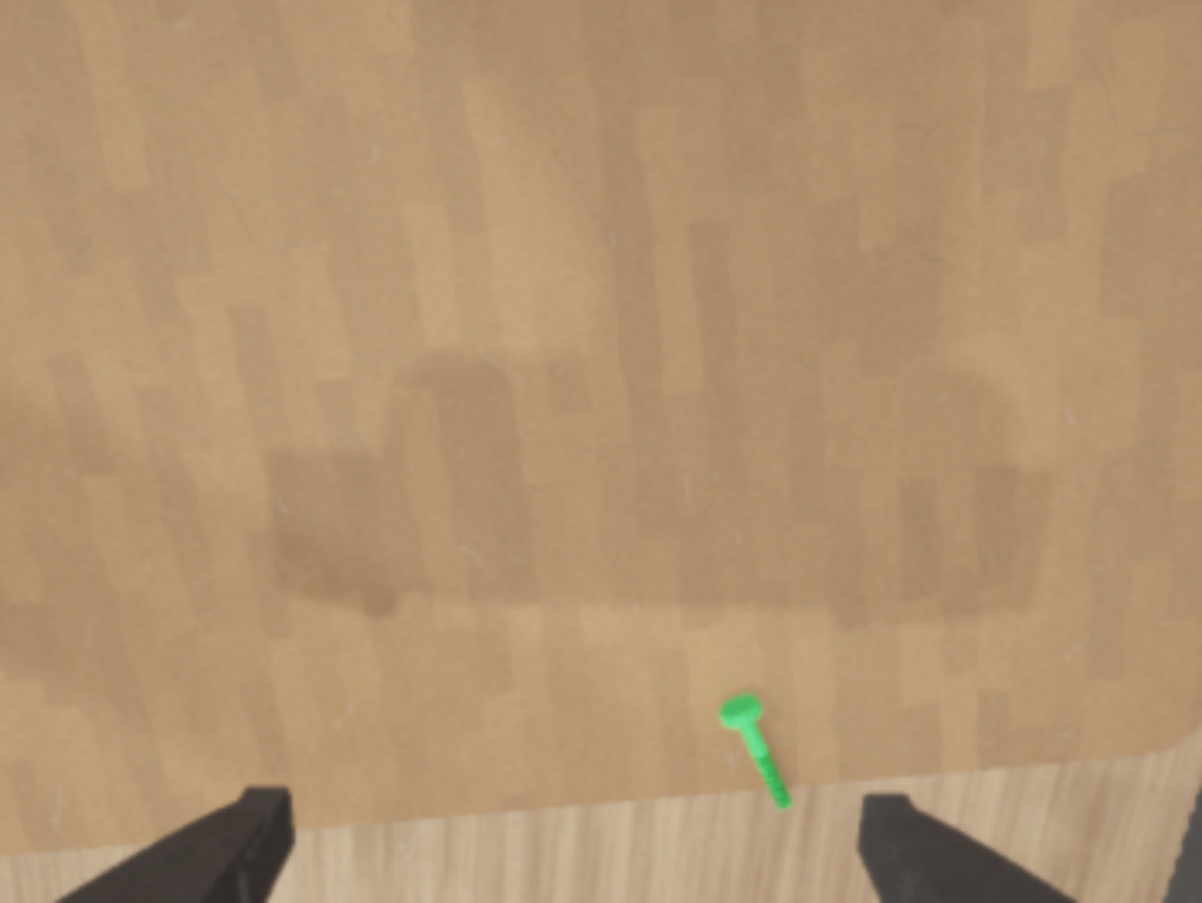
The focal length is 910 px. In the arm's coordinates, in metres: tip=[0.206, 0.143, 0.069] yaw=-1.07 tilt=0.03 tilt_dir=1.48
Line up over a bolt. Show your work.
Bolt: pixel (755, 741)
Going straight down, the gripper lands at: (585, 660)
Gap right in the picture ~ 0.040 m
Gap up in the picture ~ -0.016 m
Picture right, in the arm's axes = (cos(yaw), sin(yaw)) = (cos(-1.07), sin(-1.07)) = (0.480, -0.877)
Picture up, in the arm's axes = (-sin(yaw), cos(yaw)) = (0.877, 0.480)
Move = gap right * picture right + gap up * picture up = 0.040 * (0.480, -0.877) + (-0.016) * (0.877, 0.480) = (0.005, -0.043) m
New position = tip + move = (0.206, 0.143) + (0.005, -0.043) = (0.211, 0.100) m
Length of the move = sqrt(0.005**2 + (-0.043)**2) = 0.043 m
Lined up already (within 0.02 m)? 0.043 >= 0.02, so no
